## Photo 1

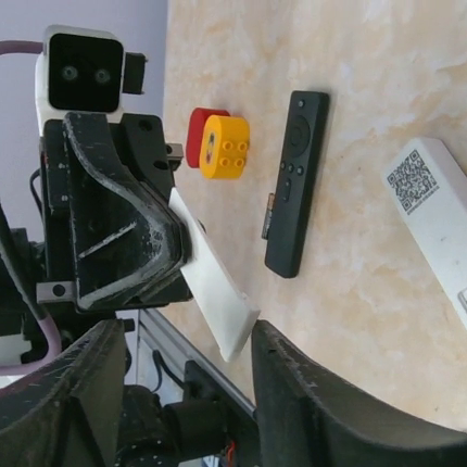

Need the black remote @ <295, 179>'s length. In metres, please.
About 0.149 m.
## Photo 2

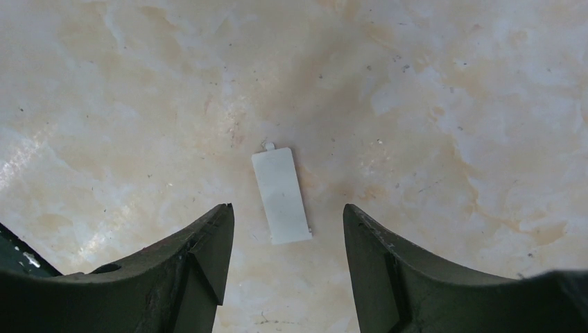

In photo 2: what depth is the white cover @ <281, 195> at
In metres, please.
About 0.185 m.
